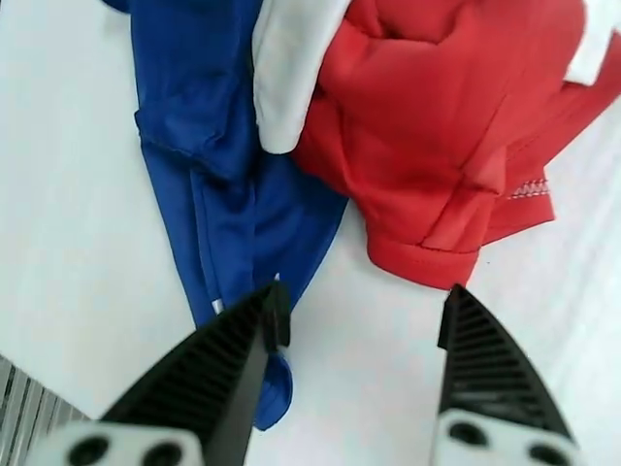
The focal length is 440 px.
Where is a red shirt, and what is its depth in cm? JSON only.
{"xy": [442, 109], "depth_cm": 13.1}
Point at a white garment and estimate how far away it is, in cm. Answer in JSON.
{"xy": [294, 29], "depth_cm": 15.7}
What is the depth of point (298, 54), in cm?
15.8
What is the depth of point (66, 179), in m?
0.28
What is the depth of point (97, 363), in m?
0.27
